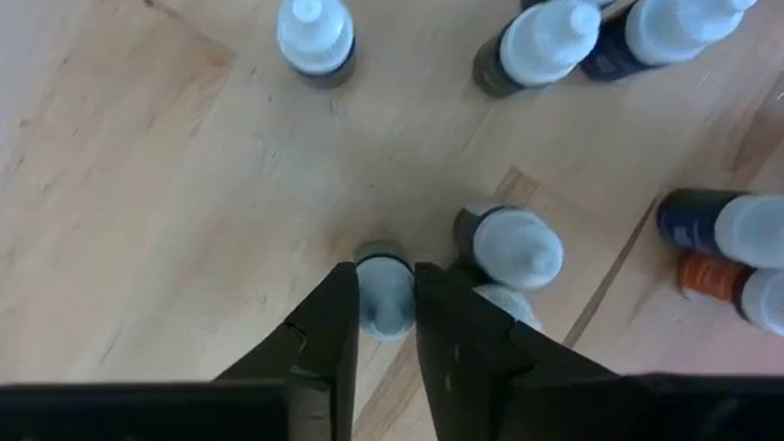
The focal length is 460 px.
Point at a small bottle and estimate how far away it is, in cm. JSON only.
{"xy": [504, 238], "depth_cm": 10.5}
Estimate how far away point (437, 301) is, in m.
0.085
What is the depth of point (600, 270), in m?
0.142
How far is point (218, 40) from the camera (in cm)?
13.7
